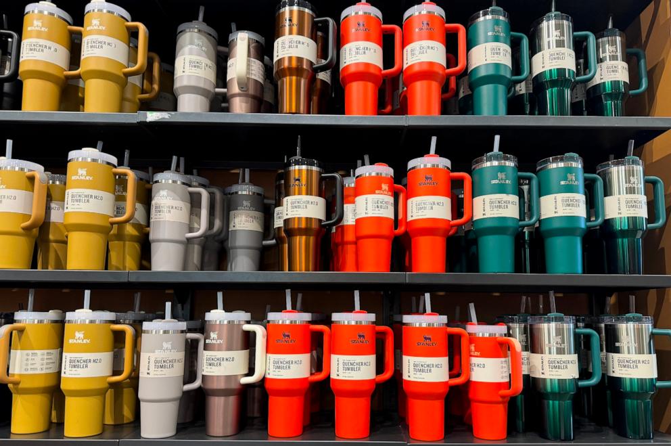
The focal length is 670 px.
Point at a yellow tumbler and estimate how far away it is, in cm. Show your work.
Location: (93, 206)
Edge pixels: (85, 268), (99, 151)
Size in the image = √((99 - 85)² + (268 - 151)²) = 118 px
True size ≈ 26.5 cm
Depth = focal length · true size / size in the image = 670 · 26.5 / 118 = 150.5 cm
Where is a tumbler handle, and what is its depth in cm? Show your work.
Location: (258, 354)
Edge pixels: (256, 382), (258, 325)
Size in the image = √((258 - 256)² + (382 - 325)²) = 57 px
True size ≈ 12.5 cm
Depth = focal length · true size / size in the image = 670 · 12.5 / 57 = 146.9 cm
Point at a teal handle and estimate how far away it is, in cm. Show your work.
Location: (594, 357)
Edge pixels: (590, 328), (592, 385)
Size in the image = √((592 - 590)² + (385 - 328)²) = 57 px
True size ≈ 12.6 cm
Depth = focal length · true size / size in the image = 670 · 12.6 / 57 = 148.1 cm
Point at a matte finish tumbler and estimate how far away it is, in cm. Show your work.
Location: (559, 371)
Edge pixels: (559, 313), (559, 440)
Size in the image = 440 - 313 = 127 px
True size ≈ 27.9 cm
Depth = focal length · true size / size in the image = 670 · 27.9 / 127 = 147.2 cm
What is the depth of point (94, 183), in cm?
150.2
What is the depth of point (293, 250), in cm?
157.1
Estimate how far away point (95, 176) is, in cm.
150.4
